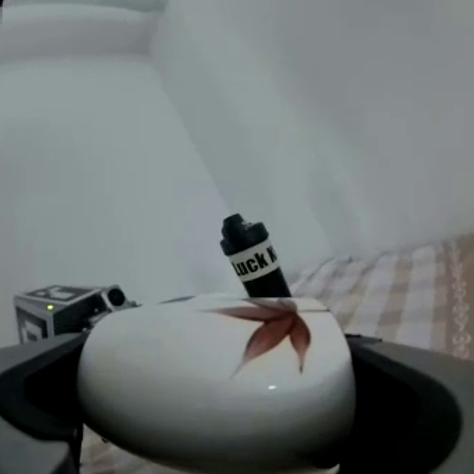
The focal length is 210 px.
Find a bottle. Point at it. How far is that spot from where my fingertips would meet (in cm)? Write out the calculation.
Where the fingertips would meet: pixel (195, 335), depth ≈ 10.7 cm
Bottle: pixel (248, 258), depth ≈ 34.0 cm
Forward = object depth - fingertip depth = 34.0 - 10.7 = 23.3 cm
Right of the fingertips ≈ 7.2 cm
Down from the fingertips ≈ -1.5 cm
Total distance = sqrt(forward^2 + right^2 + down^2) = sqrt(23.3^2 + 7.2^2 + (-1.5)^2) = 24.4 cm
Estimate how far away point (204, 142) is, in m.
0.728
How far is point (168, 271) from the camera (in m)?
0.611
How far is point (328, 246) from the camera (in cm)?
49.8
